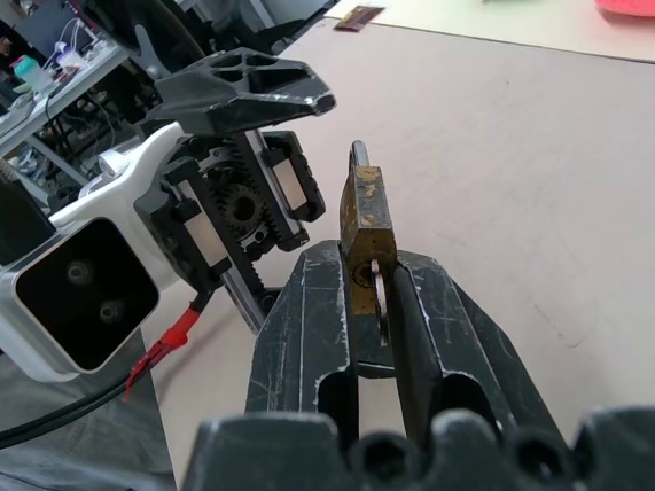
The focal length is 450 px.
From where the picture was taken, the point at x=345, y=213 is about 0.10 m away.
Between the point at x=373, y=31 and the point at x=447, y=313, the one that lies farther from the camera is the point at x=373, y=31.
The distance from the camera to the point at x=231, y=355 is 0.30 m.
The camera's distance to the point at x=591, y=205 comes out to 0.23 m.
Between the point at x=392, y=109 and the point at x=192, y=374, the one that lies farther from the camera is the point at x=392, y=109.
